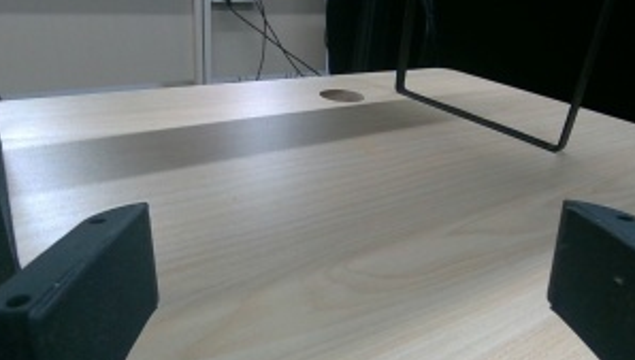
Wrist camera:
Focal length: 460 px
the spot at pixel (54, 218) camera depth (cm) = 20.8
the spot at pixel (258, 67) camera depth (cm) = 153.3
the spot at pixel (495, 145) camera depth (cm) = 34.6
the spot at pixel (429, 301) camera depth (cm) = 17.3
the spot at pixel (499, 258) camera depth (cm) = 20.4
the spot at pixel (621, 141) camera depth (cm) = 38.8
